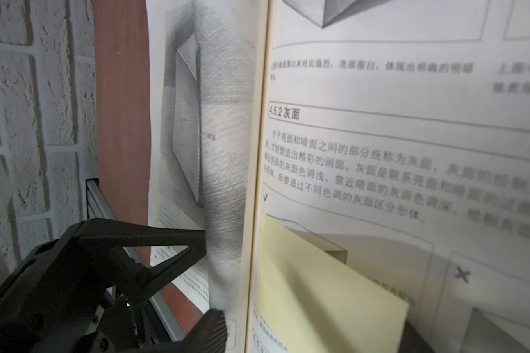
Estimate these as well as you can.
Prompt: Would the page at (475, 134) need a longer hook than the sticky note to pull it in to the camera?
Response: No.

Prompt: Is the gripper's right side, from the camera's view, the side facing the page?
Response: Yes.

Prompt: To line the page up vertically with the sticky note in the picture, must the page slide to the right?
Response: No.

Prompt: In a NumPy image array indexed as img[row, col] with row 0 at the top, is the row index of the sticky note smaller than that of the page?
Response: No.

